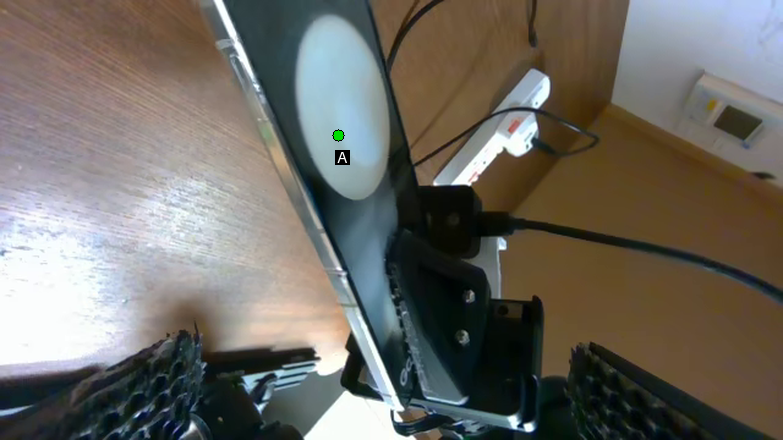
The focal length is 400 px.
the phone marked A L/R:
Left
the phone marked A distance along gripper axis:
4.8 cm
